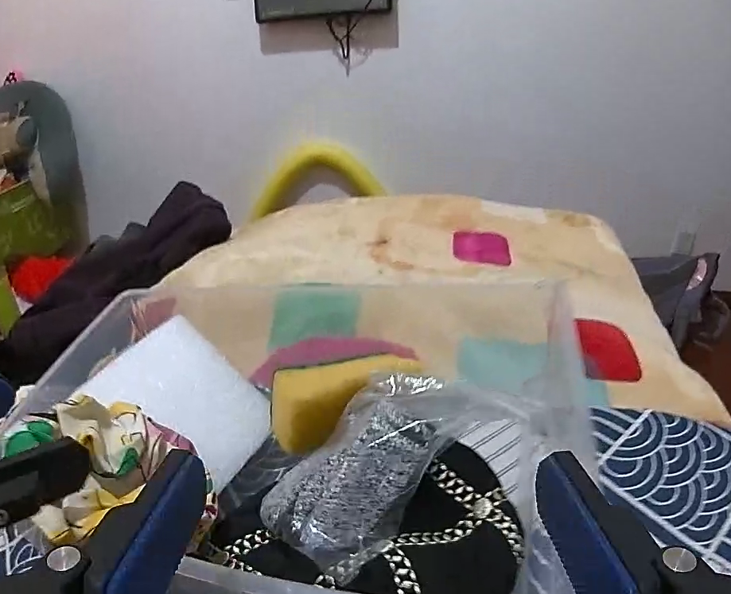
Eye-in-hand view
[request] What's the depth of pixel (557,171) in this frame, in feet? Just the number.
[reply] 4.7
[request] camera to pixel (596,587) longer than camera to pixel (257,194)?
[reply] Nope
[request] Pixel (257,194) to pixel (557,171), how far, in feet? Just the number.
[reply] 3.2
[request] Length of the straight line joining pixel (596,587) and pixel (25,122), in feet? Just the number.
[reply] 6.1
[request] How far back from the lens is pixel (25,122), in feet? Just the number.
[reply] 4.3
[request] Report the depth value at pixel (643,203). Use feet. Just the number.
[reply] 4.7
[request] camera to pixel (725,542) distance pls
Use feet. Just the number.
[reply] 0.5
